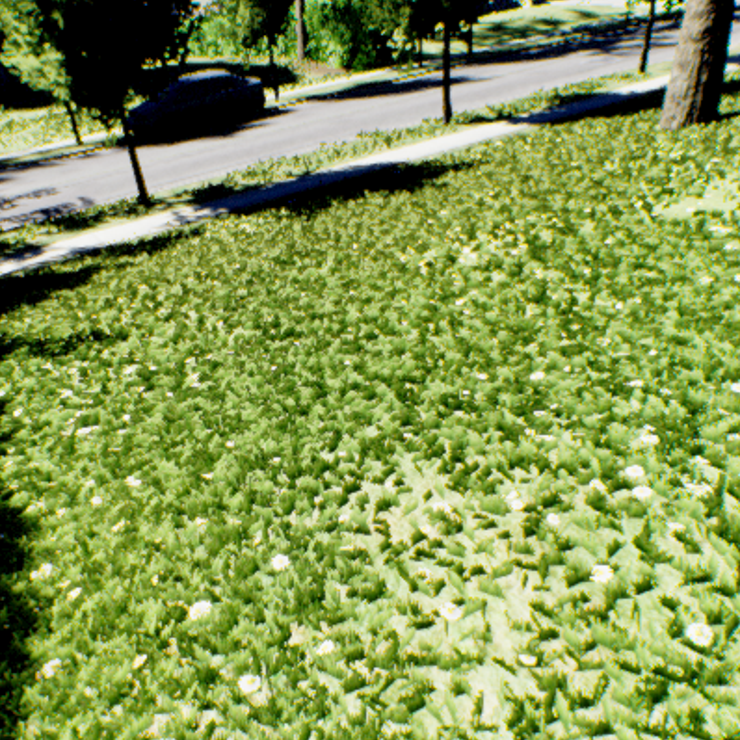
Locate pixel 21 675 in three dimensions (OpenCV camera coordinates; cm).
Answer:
(-143, 126, 221)

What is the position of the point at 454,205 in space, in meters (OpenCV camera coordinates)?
(1.14, -2.31, 8.82)

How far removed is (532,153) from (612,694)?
11205 mm

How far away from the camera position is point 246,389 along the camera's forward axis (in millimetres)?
4239

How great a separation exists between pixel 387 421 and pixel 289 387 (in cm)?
87

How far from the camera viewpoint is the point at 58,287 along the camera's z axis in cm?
827

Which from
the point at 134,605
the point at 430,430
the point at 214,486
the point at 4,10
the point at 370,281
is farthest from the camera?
the point at 4,10

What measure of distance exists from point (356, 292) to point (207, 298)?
1.76 metres

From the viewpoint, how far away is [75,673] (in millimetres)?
2213

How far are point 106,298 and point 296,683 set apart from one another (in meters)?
6.29

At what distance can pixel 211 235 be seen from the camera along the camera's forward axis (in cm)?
1007

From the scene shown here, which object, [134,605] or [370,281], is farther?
[370,281]

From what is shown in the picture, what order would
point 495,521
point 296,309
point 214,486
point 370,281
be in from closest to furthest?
point 495,521
point 214,486
point 296,309
point 370,281

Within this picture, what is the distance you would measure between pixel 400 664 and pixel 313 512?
3.34 ft

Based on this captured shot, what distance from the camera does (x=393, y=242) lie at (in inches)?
293

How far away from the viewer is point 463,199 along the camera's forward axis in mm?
9204

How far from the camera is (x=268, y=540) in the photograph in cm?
282

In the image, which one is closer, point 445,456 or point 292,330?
point 445,456

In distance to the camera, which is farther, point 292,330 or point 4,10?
point 4,10

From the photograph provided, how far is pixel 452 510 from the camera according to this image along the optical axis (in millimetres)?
2926

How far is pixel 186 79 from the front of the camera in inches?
807

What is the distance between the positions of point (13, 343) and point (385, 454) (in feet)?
16.1

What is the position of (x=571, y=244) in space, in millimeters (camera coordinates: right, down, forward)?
(1978, -1249, 6427)
